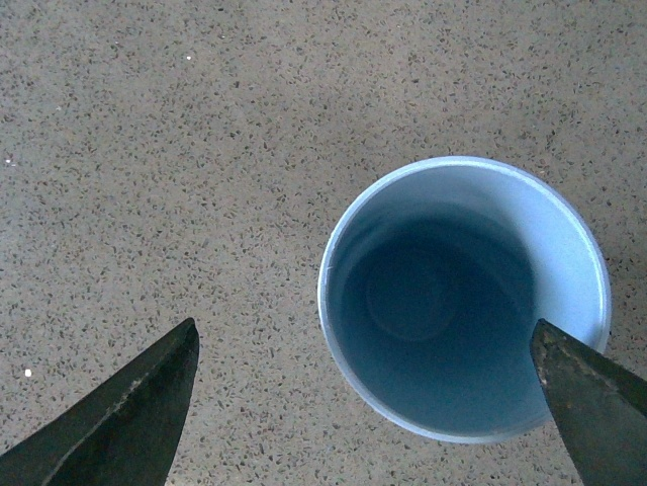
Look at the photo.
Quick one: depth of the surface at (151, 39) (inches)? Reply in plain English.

The surface at (151, 39) has a depth from the camera of 9.7 inches.

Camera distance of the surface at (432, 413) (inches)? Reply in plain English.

From the lens, the surface at (432, 413) is about 4.4 inches away.

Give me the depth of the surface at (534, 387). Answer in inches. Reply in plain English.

The surface at (534, 387) appears at a camera distance of 4.4 inches.

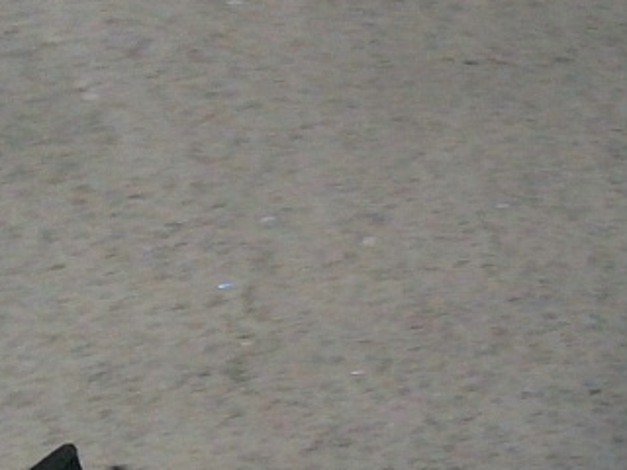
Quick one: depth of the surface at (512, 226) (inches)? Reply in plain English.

The surface at (512, 226) has a depth from the camera of 13.4 inches.

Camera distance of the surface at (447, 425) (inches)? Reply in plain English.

From the lens, the surface at (447, 425) is about 12.3 inches away.

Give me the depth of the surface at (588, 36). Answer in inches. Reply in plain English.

The surface at (588, 36) appears at a camera distance of 14.5 inches.

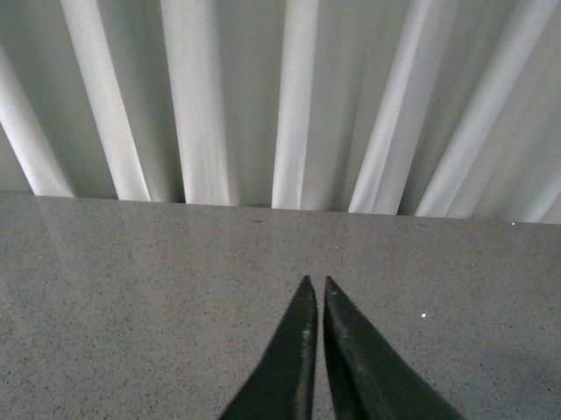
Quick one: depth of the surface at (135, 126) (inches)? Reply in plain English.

The surface at (135, 126) has a depth from the camera of 20.6 inches.

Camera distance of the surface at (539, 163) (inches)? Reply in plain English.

From the lens, the surface at (539, 163) is about 22.3 inches away.

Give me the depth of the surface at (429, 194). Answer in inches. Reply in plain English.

The surface at (429, 194) appears at a camera distance of 23.4 inches.

